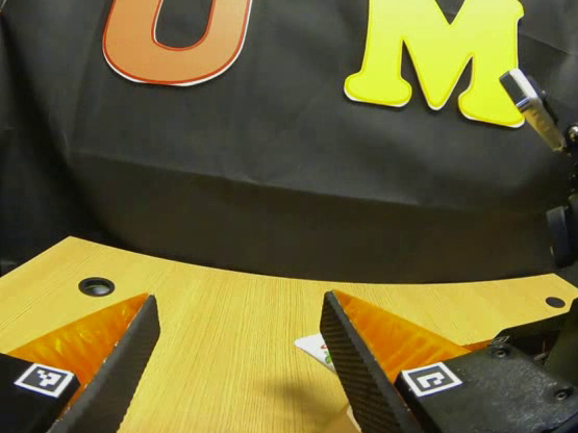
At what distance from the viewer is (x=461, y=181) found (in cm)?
50.6

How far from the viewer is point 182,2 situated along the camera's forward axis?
0.421 metres

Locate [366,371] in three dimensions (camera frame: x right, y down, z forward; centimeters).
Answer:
(2.6, 5.8, 9.6)

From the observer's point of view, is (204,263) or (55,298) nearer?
(55,298)

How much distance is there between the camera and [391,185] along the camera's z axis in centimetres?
49.2

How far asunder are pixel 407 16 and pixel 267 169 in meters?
0.374

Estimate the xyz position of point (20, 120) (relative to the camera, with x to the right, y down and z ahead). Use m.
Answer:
(-0.471, -0.173, 0.421)

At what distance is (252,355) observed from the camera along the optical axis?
33.8 centimetres

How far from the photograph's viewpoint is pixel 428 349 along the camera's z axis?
101mm

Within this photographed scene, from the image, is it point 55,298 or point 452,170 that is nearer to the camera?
point 55,298

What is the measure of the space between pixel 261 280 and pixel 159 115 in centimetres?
32.8

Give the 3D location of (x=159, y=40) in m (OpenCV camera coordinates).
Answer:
(-0.204, -0.319, 0.434)

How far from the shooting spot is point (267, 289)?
18.81 inches

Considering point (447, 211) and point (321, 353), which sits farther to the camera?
point (447, 211)

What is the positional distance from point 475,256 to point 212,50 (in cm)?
62.6

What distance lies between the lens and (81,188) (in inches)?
18.92

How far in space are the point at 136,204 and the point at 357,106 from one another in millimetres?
385

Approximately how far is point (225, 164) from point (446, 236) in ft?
1.300

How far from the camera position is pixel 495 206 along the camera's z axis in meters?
0.529

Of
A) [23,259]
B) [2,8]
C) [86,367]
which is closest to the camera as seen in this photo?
[86,367]

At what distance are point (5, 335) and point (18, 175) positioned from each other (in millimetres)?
379

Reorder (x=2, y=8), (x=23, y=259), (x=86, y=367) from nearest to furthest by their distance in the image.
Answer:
(x=86, y=367) < (x=2, y=8) < (x=23, y=259)

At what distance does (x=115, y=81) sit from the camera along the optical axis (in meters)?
0.438
